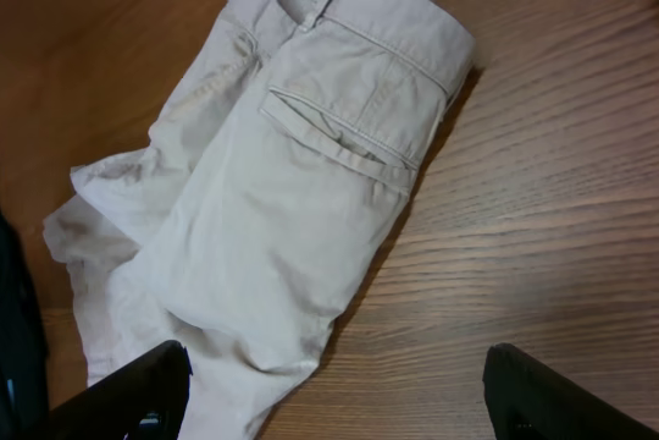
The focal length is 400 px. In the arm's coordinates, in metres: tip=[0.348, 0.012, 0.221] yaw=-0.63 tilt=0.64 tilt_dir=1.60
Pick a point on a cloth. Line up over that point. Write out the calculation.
Cloth: pixel (219, 231)
Where the gripper would land: (462, 283)
Error right in the picture ≈ -0.172 m
Error up in the picture ≈ 0.038 m
Picture right, in the arm's axes = (cos(yaw), sin(yaw)) = (cos(-0.63), sin(-0.63)) = (0.808, -0.589)
Picture up, in the arm's axes = (-sin(yaw), cos(yaw)) = (0.589, 0.808)
Move = error right · picture right + error up · picture up = -0.172 · (0.808, -0.589) + 0.038 · (0.589, 0.808) = (-0.117, 0.132) m
New position = tip + move = (0.348, 0.012) + (-0.117, 0.132) = (0.231, 0.144) m
Length of the move = √((-0.117)² + 0.132²) = 0.176 m
Lined up before moving (within 0.02 m)? 0.176 ≥ 0.02, so no
